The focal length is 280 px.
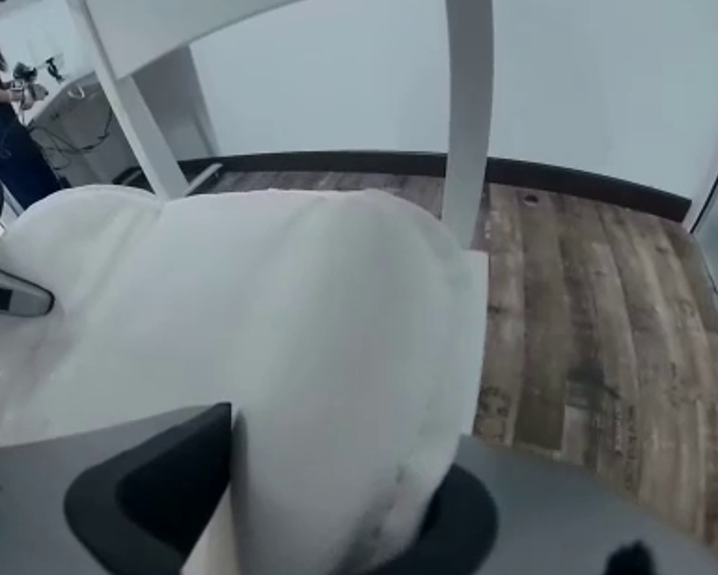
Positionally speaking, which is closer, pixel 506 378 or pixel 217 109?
pixel 506 378

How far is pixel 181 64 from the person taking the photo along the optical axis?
0.993 meters

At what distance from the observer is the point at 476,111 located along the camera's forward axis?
0.530 ft

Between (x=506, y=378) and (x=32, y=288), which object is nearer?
(x=32, y=288)

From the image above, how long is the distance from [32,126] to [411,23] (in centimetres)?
217.8

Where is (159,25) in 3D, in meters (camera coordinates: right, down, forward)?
(-0.154, -0.230, 0.142)

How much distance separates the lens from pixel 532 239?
87.1 centimetres

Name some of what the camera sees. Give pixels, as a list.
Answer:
- cushion [235, 318]

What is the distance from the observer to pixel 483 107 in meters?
0.158

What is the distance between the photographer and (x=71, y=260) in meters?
0.143

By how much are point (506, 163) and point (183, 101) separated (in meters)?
1.630

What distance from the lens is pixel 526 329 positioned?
27.02 inches

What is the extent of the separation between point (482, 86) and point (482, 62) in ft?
0.047

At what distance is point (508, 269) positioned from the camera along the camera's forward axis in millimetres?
808

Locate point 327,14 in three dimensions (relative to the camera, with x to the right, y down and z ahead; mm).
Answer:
(-45, -968, 757)

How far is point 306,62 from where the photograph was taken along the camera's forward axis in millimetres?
924

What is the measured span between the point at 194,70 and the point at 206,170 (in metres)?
0.576

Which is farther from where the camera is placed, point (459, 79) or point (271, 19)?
point (271, 19)
